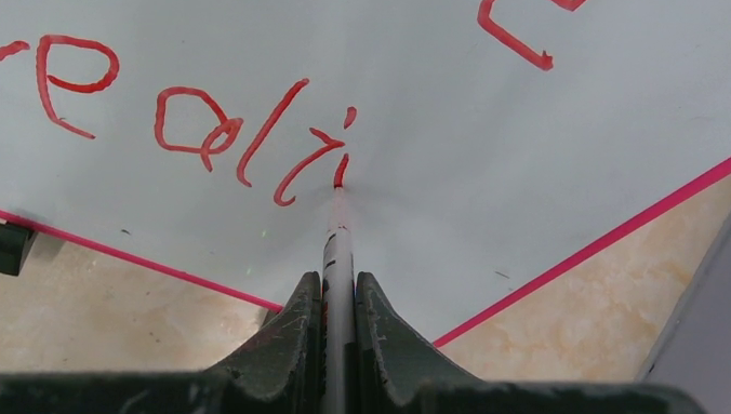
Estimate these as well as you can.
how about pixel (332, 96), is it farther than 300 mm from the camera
No
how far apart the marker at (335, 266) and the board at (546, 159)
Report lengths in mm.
84 mm
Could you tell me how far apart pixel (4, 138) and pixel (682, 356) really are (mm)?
488 mm
